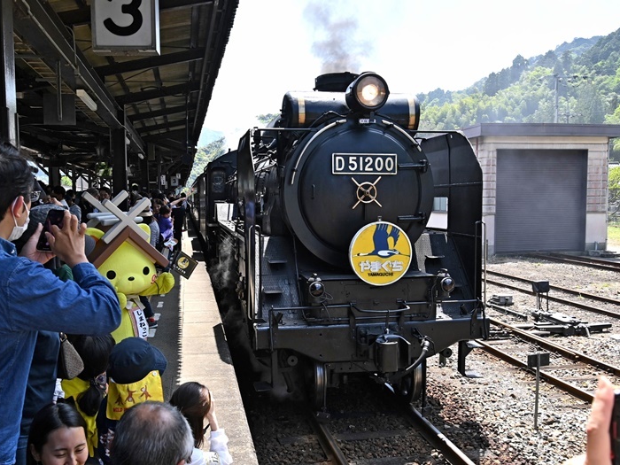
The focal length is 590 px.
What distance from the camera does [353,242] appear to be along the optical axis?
4.97m

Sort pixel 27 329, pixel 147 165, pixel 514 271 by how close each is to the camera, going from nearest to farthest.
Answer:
1. pixel 27 329
2. pixel 514 271
3. pixel 147 165

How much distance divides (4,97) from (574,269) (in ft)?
47.0

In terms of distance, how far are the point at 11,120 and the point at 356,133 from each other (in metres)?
2.74

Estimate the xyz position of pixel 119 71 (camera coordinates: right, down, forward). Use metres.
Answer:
(-2.64, -2.23, 8.22)

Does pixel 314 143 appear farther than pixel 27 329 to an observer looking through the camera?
Yes

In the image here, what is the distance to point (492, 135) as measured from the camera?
59.7ft

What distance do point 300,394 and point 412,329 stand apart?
1.46 m

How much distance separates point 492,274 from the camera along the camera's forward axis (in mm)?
14503

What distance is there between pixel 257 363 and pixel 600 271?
11212mm

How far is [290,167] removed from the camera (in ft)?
16.8

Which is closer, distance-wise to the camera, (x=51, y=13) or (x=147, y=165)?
(x=51, y=13)

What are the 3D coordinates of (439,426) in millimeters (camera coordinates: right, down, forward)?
(1113, 1663, 5077)

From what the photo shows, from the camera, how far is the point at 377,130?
5.34 metres

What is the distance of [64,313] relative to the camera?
175cm

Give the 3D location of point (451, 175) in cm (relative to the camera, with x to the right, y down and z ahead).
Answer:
(145, -58, 608)

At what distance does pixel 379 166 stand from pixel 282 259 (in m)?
1.19

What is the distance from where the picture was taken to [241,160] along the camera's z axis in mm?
5694

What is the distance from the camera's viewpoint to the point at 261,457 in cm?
459

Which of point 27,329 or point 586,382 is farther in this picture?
point 586,382

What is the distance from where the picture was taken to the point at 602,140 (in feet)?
61.6

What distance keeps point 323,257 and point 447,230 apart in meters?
1.57

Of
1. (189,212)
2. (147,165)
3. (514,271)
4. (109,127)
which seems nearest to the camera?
(109,127)
